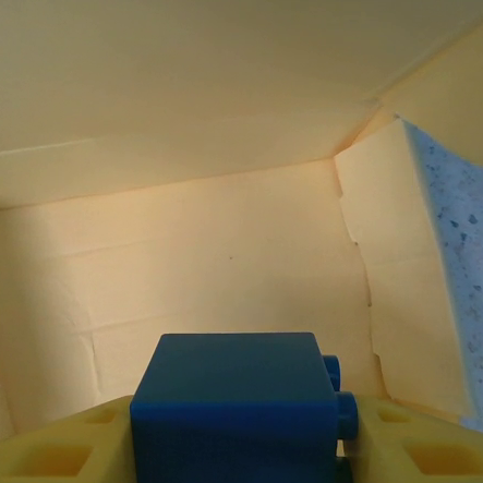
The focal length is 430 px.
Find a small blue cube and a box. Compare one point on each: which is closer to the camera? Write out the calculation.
Small blue cube: at (240, 415), depth ≈ 7.8 cm
Box: at (128, 170), depth ≈ 14.5 cm
Compare the depths: 7.8 < 14.5
Answer: small blue cube
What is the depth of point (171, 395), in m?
0.08
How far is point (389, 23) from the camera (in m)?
0.09
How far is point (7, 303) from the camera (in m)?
0.15
